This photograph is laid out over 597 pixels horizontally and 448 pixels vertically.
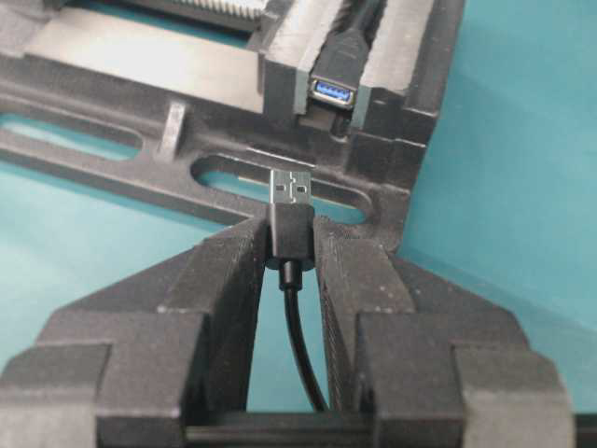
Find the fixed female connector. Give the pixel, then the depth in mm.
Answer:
(333, 91), 217 mm

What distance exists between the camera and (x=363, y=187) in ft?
0.799

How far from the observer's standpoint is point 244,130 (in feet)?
0.800

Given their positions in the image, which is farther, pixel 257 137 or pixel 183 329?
pixel 257 137

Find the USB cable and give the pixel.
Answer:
[289,229]

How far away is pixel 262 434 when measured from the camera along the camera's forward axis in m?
0.074

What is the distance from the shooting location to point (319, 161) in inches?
9.63

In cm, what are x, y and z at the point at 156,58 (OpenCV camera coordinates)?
(-5.7, -7.1, 24.8)

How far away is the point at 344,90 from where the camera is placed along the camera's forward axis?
213mm

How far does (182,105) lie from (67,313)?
16.7 centimetres

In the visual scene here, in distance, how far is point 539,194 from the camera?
0.262 meters

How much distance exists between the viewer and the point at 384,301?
0.306ft

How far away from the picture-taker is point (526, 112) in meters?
0.296

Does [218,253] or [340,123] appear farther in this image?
[340,123]

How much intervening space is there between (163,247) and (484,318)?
6.21 inches

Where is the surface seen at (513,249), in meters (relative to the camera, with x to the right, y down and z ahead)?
(0.087, 0.007, 0.241)

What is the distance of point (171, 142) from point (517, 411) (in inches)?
7.69

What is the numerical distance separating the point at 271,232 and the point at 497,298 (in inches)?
4.02
